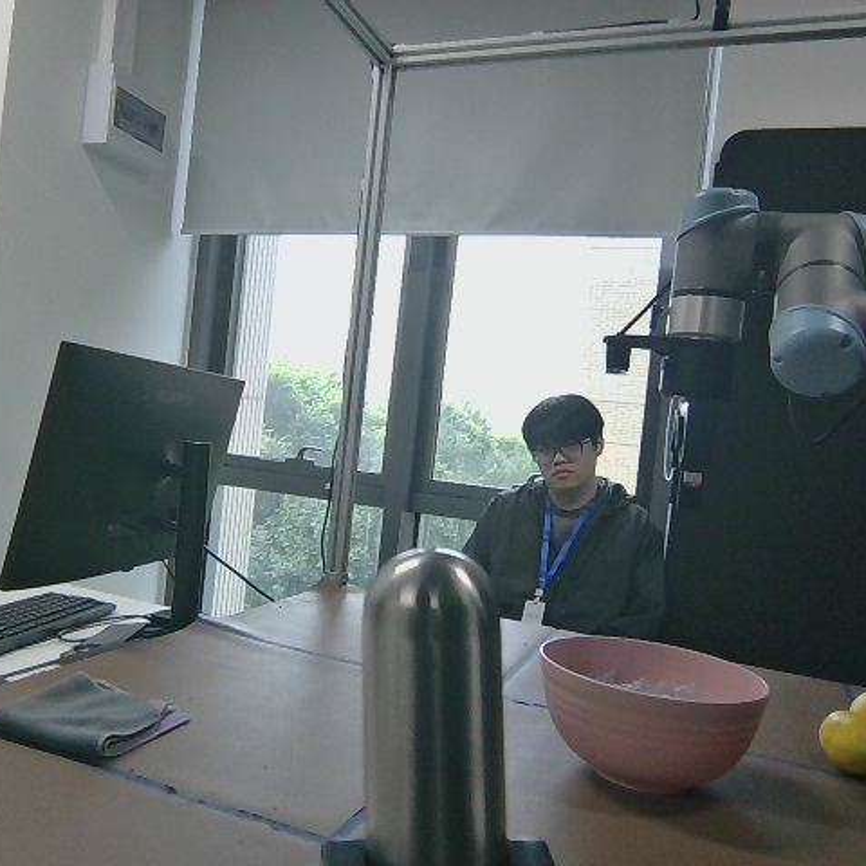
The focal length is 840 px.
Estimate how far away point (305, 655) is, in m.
1.022
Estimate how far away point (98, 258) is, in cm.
260.8
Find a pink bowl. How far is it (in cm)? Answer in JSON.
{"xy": [659, 717], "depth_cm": 66.4}
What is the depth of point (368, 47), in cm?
138.5
